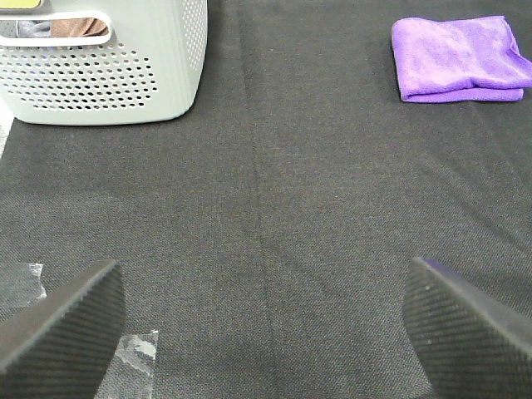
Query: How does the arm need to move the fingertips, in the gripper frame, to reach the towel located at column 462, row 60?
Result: 22.9cm to the right, then 3.4cm up, then 38.1cm forward
